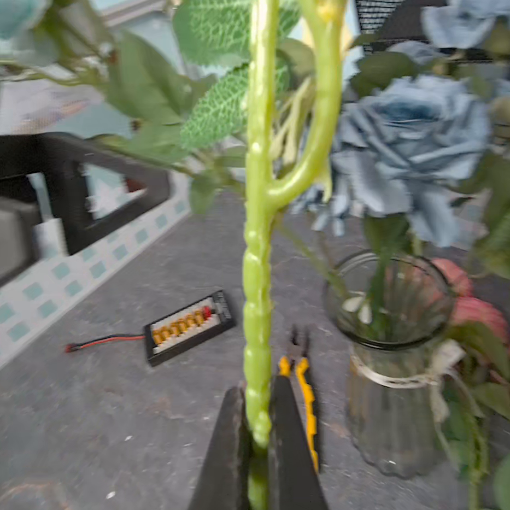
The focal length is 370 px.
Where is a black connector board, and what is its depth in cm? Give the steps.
Position in the image: (205, 317)
Endpoints: (145, 348), (229, 307)
Apparent size = sqrt((229 - 145)^2 + (348 - 307)^2) = 93 px
Actual size: about 14.4 cm
Depth = focal length * actual size / apparent size = 370 * 14.4 / 93 = 57.3 cm
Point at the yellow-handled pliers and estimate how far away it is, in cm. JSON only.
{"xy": [296, 356], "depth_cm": 50.1}
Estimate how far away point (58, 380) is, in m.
0.60
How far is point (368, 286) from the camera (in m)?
0.30
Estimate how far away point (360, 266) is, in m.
0.32
